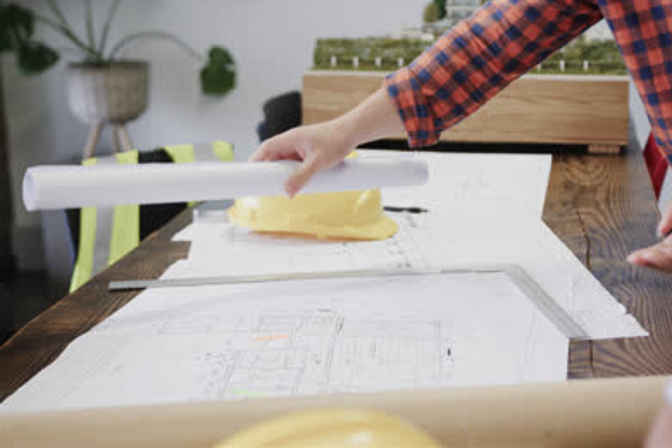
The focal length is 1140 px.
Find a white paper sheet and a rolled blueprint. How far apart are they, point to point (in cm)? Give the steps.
White paper sheet: at (419, 252), depth ≈ 172.5 cm
Rolled blueprint: at (202, 181), depth ≈ 152.9 cm
Difference across the image ≈ 31.1 cm
Depth difference = 172.5 - 152.9 = 19.6 cm
Total distance = √(difference across the image² + depth difference²) = √(31.1² + 19.6²) = 36.8 cm
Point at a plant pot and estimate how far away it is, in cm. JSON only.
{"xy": [107, 90], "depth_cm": 398.7}
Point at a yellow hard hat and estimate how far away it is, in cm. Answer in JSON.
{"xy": [317, 214], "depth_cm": 178.7}
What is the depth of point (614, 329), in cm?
141.9
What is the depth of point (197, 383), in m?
1.311
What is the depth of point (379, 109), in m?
1.636
